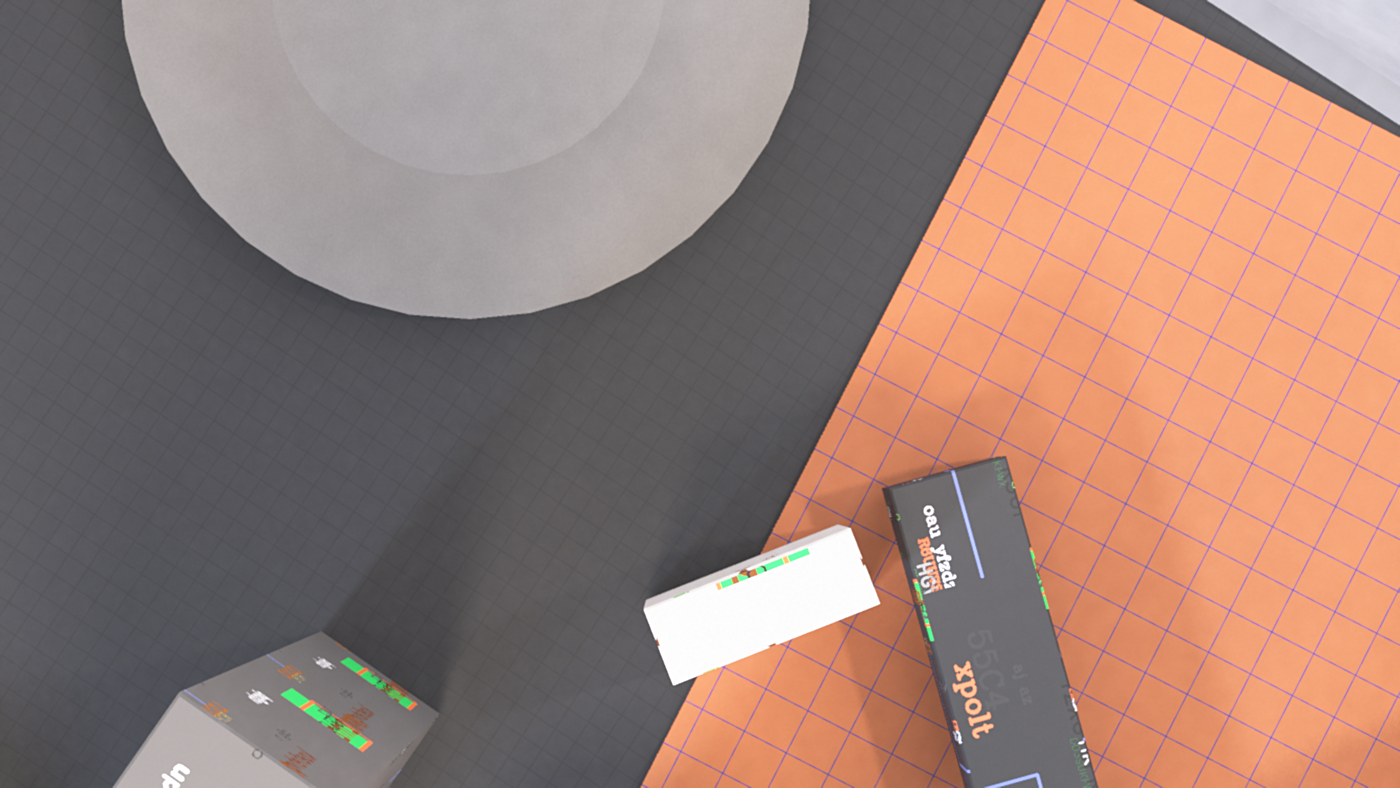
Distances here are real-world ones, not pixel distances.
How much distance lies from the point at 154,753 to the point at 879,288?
38.3 cm

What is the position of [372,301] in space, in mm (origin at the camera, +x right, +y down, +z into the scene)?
(-116, -33, 1004)

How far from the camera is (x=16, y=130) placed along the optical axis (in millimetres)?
1020

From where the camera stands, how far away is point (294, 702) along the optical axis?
82.8 centimetres

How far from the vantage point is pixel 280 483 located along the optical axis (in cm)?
101.7

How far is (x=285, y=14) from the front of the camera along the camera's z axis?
3.339 ft

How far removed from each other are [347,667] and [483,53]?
0.737 ft

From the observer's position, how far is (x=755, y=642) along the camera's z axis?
37.05 inches

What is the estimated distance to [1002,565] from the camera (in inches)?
38.53

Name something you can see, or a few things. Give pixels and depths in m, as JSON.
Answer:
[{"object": "box", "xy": [760, 603], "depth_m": 0.941}]

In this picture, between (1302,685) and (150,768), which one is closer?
(150,768)

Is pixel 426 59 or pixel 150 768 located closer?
pixel 150 768

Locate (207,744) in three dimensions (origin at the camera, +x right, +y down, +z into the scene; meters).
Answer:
(-0.125, 0.089, 0.724)

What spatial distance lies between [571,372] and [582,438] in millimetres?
24

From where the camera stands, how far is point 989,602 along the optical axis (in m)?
0.978

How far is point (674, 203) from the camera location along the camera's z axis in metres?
1.007

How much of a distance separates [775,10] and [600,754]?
272 mm
